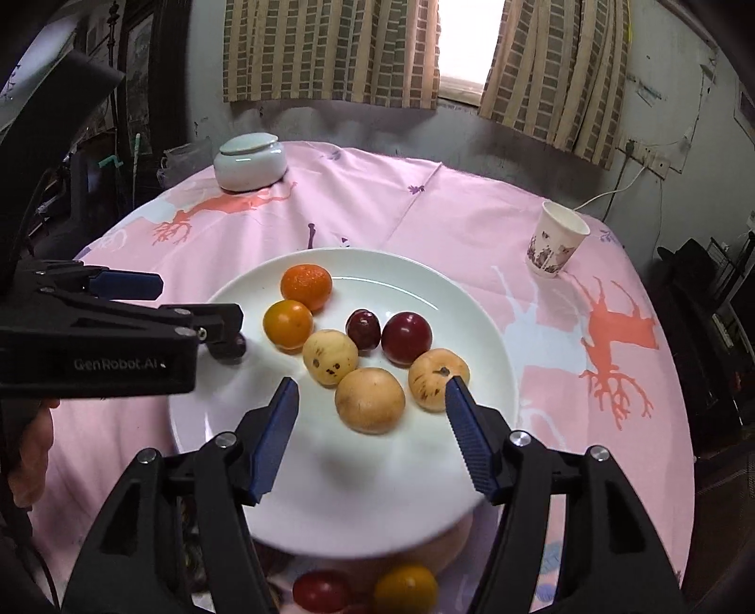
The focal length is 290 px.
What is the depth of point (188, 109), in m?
1.059
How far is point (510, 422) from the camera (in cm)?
16.9
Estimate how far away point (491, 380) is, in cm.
20.3
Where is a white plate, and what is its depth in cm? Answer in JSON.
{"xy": [349, 495], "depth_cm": 15.6}
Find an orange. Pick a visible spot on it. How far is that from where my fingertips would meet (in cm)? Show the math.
Where the fingertips would meet: pixel (376, 388), depth: about 12.9 cm
Orange: pixel (307, 284), depth: about 23.6 cm
Ahead = object depth - fingertip depth = 23.6 - 12.9 = 10.7 cm
Right of the fingertips: about -5.6 cm
Down from the fingertips: about -5.6 cm
Straight-line distance = sqrt(ahead^2 + right^2 + down^2) = sqrt(10.7^2 + (-5.6)^2 + (-5.6)^2) = 13.3 cm
